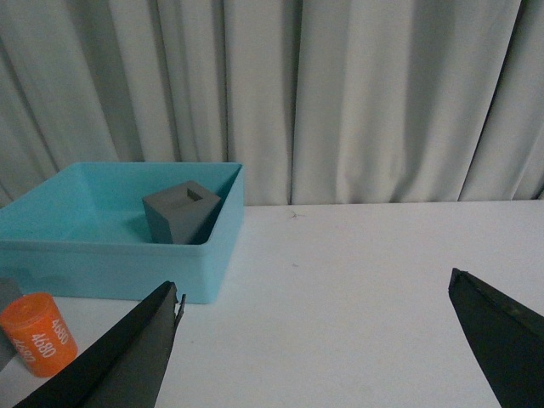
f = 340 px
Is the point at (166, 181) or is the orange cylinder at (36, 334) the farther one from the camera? point at (166, 181)
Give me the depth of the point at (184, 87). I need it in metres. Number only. 0.529
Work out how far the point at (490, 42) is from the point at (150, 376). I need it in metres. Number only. 0.598
